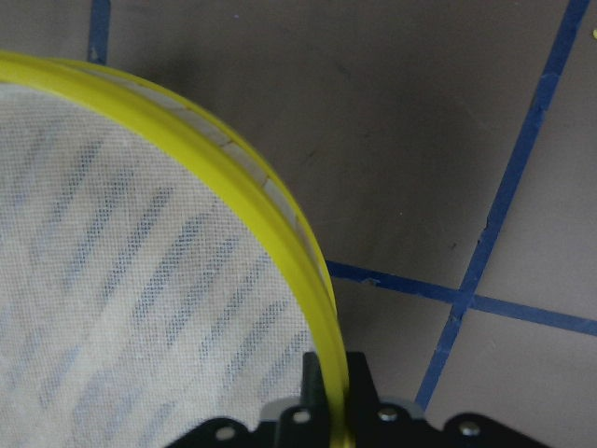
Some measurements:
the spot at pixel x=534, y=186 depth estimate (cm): 24.6
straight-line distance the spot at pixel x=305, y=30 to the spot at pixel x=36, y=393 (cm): 21.0
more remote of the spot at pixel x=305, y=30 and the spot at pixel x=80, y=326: spot at pixel x=305, y=30
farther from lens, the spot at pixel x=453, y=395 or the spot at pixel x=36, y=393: spot at pixel x=453, y=395
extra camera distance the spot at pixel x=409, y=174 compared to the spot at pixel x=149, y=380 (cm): 6.7
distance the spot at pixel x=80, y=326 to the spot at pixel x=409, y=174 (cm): 18.0
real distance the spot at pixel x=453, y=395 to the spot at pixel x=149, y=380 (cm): 20.8
